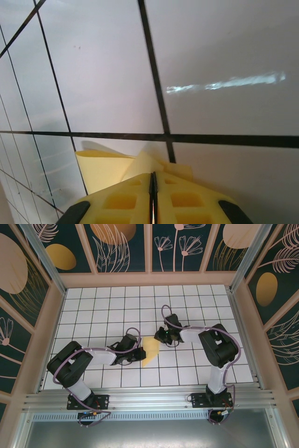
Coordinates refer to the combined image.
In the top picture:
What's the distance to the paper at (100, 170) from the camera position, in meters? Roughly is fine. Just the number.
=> 0.13
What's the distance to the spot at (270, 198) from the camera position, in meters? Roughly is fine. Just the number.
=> 0.06
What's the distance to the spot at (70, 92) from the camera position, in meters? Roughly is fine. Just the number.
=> 0.14
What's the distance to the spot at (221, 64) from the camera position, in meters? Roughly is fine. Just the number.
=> 0.06
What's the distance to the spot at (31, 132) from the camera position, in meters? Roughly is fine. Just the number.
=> 0.22
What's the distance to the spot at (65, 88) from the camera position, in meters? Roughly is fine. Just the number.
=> 0.14
